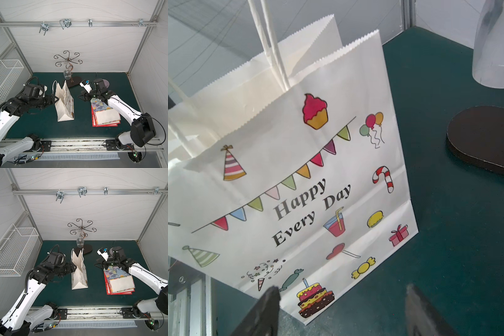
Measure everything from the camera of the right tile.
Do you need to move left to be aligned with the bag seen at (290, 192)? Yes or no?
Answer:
Yes.
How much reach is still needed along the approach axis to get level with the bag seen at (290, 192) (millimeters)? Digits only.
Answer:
95
